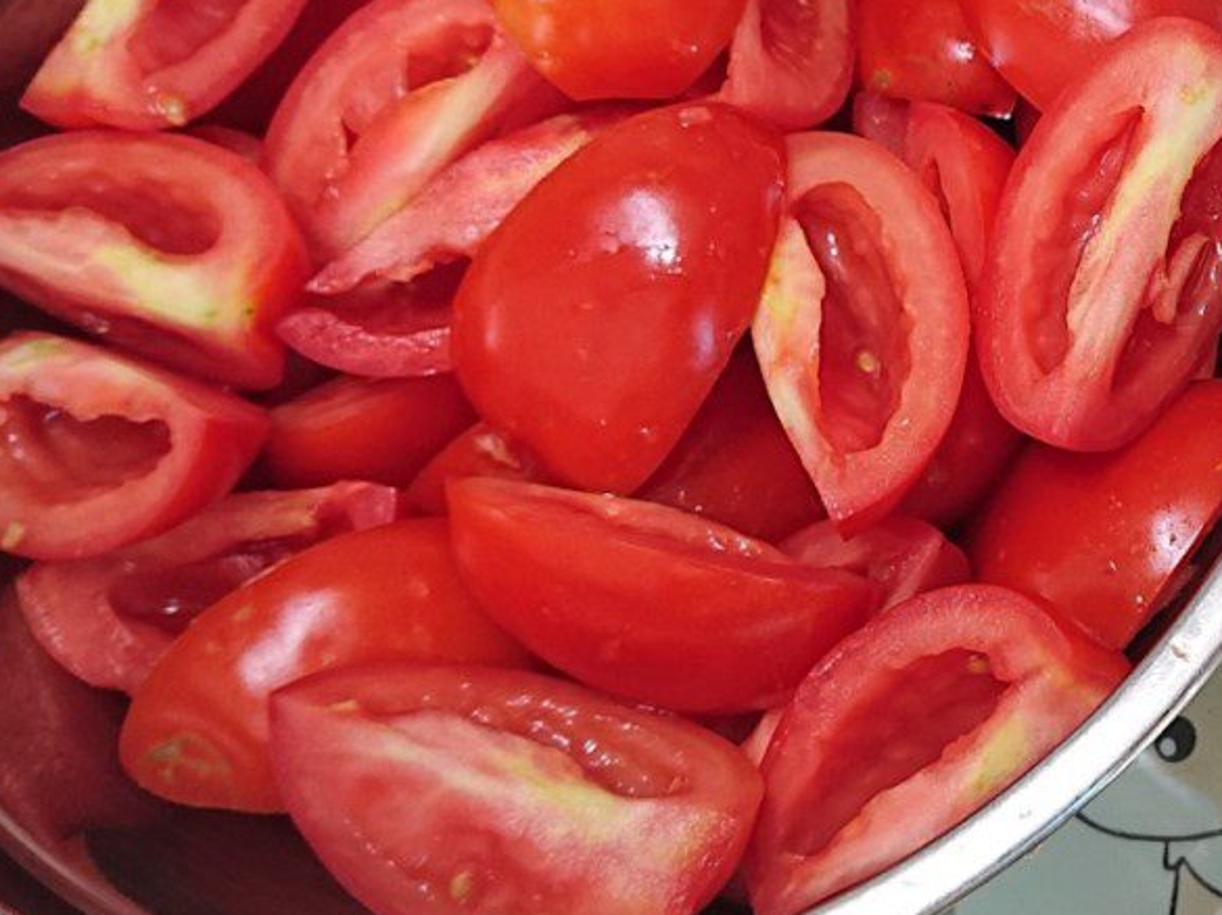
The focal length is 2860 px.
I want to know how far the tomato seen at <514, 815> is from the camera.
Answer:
35.7 centimeters
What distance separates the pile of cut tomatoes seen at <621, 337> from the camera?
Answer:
37.9 centimeters
